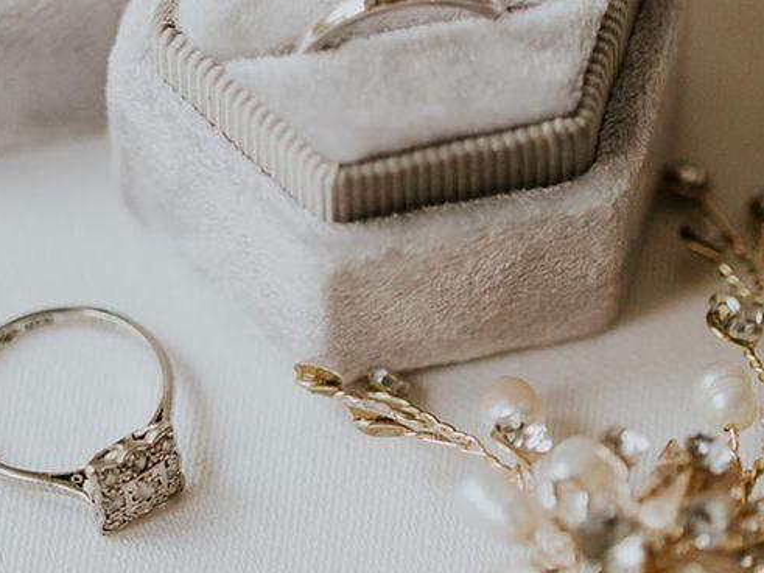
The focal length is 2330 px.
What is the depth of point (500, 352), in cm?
21.3
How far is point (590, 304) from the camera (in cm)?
20.9
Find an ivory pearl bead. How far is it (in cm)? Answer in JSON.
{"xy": [582, 481], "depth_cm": 18.1}
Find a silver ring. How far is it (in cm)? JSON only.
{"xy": [112, 466], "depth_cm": 19.9}
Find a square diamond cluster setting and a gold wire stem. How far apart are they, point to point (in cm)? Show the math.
Square diamond cluster setting: pixel (134, 477), depth ≈ 19.9 cm
Gold wire stem: pixel (400, 419), depth ≈ 20.6 cm
Offset across the image ≈ 2.3 cm
Depth offset = 20.6 − 19.9 = 0.7 cm
Straight-line distance = √(offset across the image² + depth offset²) = √(2.3² + 0.7²) = 2.4 cm
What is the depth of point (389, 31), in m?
0.199
